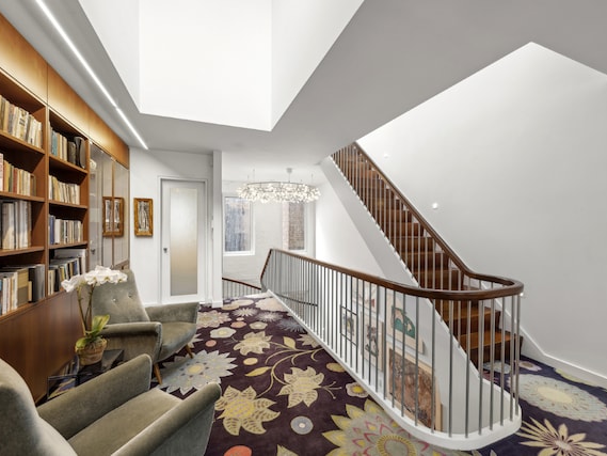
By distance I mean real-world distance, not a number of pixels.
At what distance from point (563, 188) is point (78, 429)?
13.0 feet

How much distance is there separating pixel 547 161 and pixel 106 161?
16.1ft

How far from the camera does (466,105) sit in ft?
11.7

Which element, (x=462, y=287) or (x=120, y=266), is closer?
(x=462, y=287)

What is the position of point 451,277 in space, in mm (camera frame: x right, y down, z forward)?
(1954, 641, 3593)

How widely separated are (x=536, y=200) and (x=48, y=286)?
4.52 meters

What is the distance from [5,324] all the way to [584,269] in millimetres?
4452

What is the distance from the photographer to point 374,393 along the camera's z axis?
6.84 feet

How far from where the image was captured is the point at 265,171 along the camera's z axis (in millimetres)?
6354

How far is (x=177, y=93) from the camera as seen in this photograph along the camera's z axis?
314cm

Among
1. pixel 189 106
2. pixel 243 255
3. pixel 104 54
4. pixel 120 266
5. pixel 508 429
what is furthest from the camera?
pixel 243 255

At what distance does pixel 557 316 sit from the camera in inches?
104

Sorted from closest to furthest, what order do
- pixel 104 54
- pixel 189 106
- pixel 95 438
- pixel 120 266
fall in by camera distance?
pixel 95 438 → pixel 104 54 → pixel 189 106 → pixel 120 266

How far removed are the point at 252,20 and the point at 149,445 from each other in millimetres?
3933

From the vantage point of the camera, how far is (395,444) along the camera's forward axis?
168 cm

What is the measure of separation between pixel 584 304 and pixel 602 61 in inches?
79.2

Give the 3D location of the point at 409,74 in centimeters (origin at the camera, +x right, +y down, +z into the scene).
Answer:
(83, -120, 214)

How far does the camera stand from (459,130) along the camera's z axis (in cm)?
366

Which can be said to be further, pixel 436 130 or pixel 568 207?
pixel 436 130

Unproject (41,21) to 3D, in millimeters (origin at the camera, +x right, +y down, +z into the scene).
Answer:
(-1637, -1291, 1834)

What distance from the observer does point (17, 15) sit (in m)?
1.78

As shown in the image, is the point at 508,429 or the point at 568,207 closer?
the point at 508,429

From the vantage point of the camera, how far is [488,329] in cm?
296
